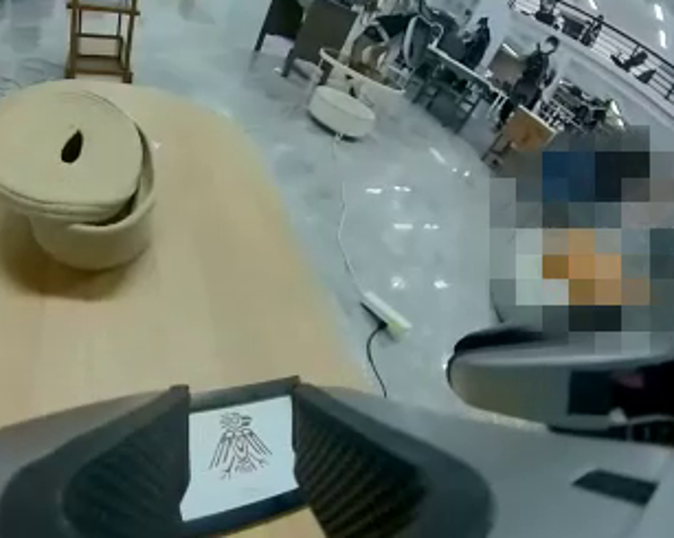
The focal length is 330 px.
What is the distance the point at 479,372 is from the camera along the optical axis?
152mm

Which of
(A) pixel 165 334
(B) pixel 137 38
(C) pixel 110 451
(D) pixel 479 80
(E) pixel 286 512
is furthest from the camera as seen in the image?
(D) pixel 479 80

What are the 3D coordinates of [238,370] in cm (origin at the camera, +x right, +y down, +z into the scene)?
(-9.0, 9.9, 30.4)

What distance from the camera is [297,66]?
106.16 inches

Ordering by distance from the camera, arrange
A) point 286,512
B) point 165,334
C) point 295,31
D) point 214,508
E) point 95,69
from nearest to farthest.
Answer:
point 214,508 → point 286,512 → point 165,334 → point 95,69 → point 295,31

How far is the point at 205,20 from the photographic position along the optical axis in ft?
9.788

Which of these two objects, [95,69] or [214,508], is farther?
[95,69]

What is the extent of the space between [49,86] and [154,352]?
1.824 ft

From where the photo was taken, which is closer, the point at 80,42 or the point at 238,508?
the point at 238,508

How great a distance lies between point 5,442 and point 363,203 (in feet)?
5.353

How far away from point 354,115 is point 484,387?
6.794 ft

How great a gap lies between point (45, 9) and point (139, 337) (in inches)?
132.82

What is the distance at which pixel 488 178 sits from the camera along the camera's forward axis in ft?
10.613

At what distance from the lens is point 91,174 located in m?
0.244

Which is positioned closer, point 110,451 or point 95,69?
point 110,451

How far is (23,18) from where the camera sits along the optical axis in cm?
129.8

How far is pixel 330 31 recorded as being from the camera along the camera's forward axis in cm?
232.3

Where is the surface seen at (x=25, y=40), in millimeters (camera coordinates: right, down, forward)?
(-1849, -1413, 1140)

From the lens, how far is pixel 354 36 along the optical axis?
8.024 feet

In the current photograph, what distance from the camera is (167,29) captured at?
2235 mm

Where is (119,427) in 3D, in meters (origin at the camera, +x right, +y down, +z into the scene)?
(-0.054, 0.044, 0.072)

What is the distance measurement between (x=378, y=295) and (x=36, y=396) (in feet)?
3.641

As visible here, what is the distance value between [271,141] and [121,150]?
4.664 feet
